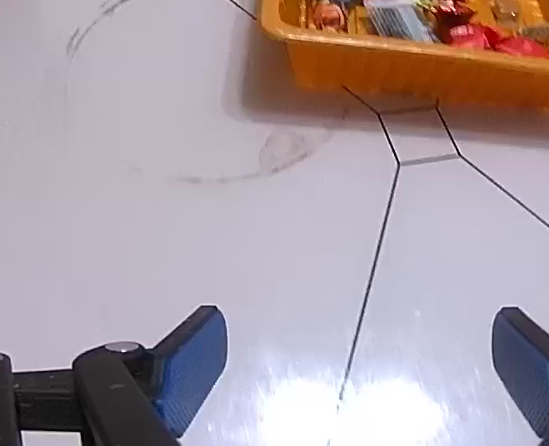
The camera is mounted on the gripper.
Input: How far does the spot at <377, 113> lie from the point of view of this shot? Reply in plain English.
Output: The spot at <377, 113> sits 0.423m from the camera.
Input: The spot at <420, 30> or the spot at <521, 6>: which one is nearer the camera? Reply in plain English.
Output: In the comparison between the spot at <420, 30> and the spot at <521, 6>, the closer to the camera is the spot at <420, 30>.
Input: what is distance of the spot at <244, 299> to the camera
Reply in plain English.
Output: The spot at <244, 299> appears at a camera distance of 0.342m.
